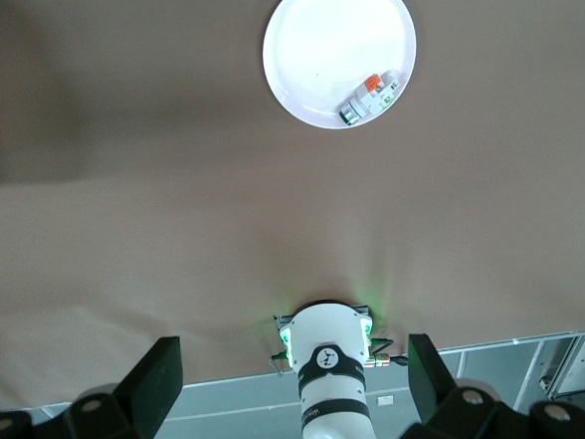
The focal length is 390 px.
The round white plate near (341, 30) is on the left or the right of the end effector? Right
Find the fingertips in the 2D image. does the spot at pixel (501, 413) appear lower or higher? Lower
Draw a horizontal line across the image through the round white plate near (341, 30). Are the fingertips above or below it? Below
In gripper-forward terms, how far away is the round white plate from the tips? Around 12.8 inches
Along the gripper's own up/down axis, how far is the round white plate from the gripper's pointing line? 9.0 inches up
